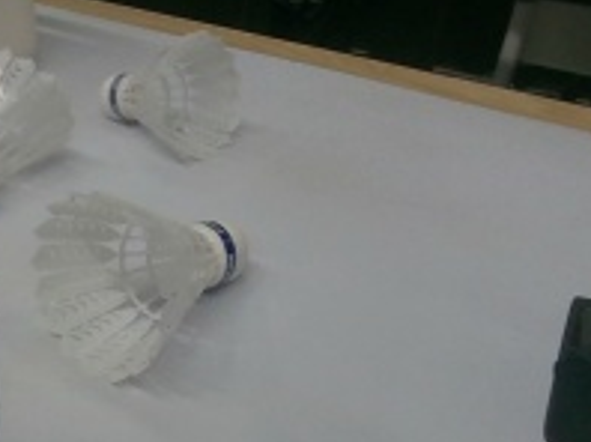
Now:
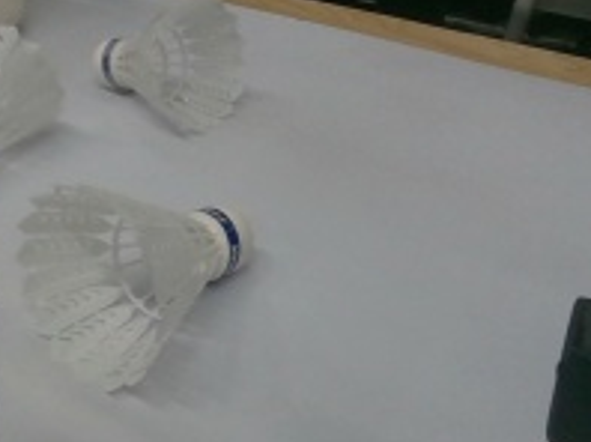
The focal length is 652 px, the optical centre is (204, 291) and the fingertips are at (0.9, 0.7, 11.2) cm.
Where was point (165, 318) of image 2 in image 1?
[166, 319]
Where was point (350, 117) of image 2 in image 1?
[339, 148]
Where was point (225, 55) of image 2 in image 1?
[223, 90]
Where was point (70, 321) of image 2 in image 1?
[79, 321]
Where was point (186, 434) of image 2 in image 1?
[185, 422]
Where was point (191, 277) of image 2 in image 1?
[190, 282]
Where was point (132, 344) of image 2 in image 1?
[136, 343]
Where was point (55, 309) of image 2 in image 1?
[65, 310]
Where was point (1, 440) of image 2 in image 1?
[3, 439]
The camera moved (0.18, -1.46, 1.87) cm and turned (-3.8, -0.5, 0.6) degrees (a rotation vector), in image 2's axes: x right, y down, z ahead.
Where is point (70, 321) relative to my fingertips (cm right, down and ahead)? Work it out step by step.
Same point in image 1: (79, 321)
Lens distortion: small
Without the rotation = (79, 321) rotated by (3.8, 0.5, -0.6) degrees = (85, 279)
Disparity in y = 279 - 321 = -42 px
Pixels from centre = 279 - 291 = -12 px
Depth = (focal length · move down - pixels from centre · move ahead) / disparity = (652 · (-1.46) - (-12) · 1.87) / (-42) = (-951.92 - (-22.44)) / (-42) = -929.48 / (-42) = 22.1 cm
Right of the camera = (x - centre x) · depth / focal length = (70 - 204) · 22.1 / 652 = -4.5 cm
Down from the camera = (y - centre y) · depth / focal length = (321 - 291) · 22.1 / 652 = 1.0 cm
From the fingertips = (right, down, depth) - fingertips = (-4.5, 1.0, 22.1) - (0.9, 0.7, 11.2) = (-5.4, 0.3, 10.9) cm
Would the fingertips close on that exact spot? no
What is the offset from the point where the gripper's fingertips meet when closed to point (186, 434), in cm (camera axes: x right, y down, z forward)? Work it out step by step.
Same point in image 1: (185, 422)
Lens distortion: small
Without the rotation = (185, 422) rotated by (3.8, 0.5, -0.6) degrees = (192, 378)
Disparity in y = 378 - 434 = -56 px
Pixels from centre = 378 - 291 = 87 px
Depth = (focal length · move down - pixels from centre · move ahead) / disparity = (652 · (-1.46) - 87 · 1.87) / (-56) = (-951.92 - 162.69) / (-56) = -1114.61 / (-56) = 19.9 cm
Right of the camera = (x - centre x) · depth / focal length = (186 - 204) · 19.9 / 652 = -0.5 cm
Down from the camera = (y - centre y) · depth / focal length = (434 - 291) · 19.9 / 652 = 4.4 cm
From the fingertips = (right, down, depth) - fingertips = (-0.5, 4.4, 19.9) - (0.9, 0.7, 11.2) = (-1.4, 3.7, 8.7) cm
Would the fingertips close on that exact spot? no
